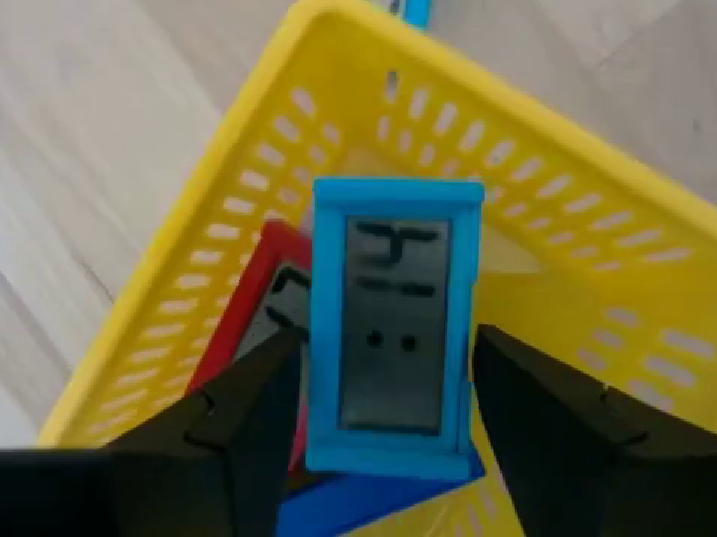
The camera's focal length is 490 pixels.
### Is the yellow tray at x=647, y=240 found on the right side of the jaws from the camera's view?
Yes.

